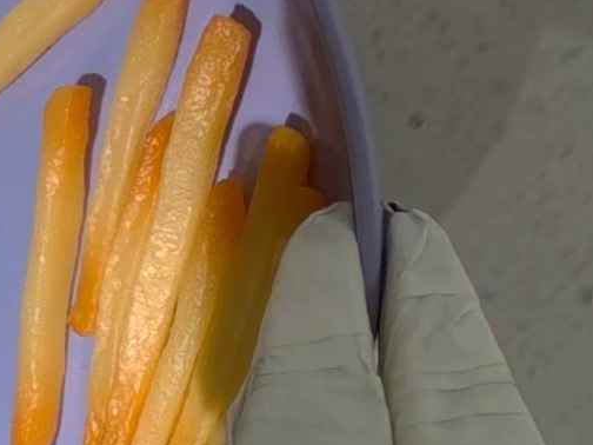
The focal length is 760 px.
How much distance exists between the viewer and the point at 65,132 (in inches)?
6.29

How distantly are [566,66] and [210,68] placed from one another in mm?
85

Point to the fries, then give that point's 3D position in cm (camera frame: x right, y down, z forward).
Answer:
(159, 236), at (-2.6, 0.3, 14.6)

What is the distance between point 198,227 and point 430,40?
7.9 cm

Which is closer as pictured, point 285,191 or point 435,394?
point 435,394

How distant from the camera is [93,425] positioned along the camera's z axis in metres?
0.15

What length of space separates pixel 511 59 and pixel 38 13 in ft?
0.35

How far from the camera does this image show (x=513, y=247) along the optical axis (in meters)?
0.18

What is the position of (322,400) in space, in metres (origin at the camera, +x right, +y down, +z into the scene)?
(0.003, 0.020, 0.085)

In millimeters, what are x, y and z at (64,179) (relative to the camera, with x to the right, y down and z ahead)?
(-49, -9, 160)

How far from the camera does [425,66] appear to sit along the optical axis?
18.8 centimetres

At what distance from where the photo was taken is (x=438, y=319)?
9.8 centimetres

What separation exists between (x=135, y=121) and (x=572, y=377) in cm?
11.9

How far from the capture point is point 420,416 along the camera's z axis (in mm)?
86

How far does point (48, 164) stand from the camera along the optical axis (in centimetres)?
16.1

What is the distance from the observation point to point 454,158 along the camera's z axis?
18.8 centimetres

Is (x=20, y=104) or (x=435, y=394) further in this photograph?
(x=20, y=104)
